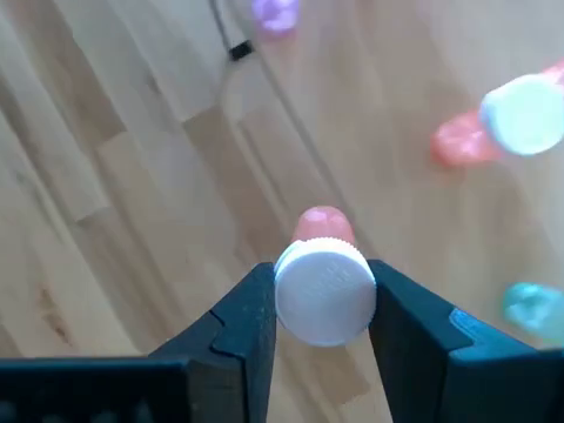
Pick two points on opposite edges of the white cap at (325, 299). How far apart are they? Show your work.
True span ≈ 2.7 cm
Endpoints: (325, 237), (325, 346)
Apparent span = 346 - 237 = 109 px
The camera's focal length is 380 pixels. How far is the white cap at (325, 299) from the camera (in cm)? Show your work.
Depth = focal length * true span / apparent span = 380 * 2.7 / 109 = 9.4 cm
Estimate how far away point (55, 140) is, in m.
0.33
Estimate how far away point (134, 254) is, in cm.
33.8
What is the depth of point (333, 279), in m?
0.09
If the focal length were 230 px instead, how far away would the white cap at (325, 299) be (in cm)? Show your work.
Depth = focal length * true span / apparent span = 230 * 2.7 / 109 = 5.7 cm
